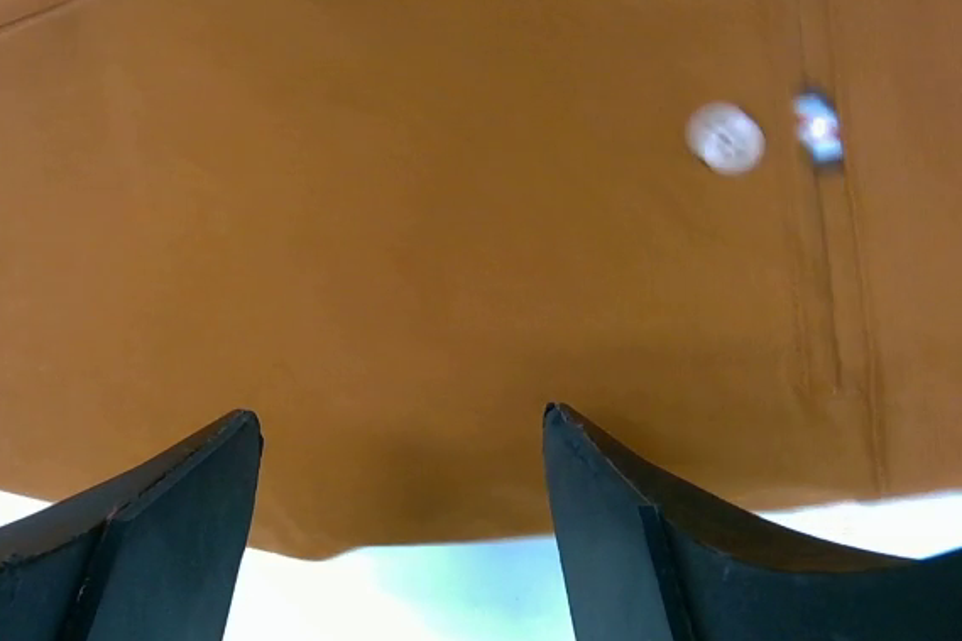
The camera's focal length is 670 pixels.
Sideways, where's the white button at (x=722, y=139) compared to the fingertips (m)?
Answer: right: 0.087 metres
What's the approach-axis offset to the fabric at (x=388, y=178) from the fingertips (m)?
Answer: 0.103 metres
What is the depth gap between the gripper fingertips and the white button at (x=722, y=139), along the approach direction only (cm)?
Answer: 7.5 centimetres
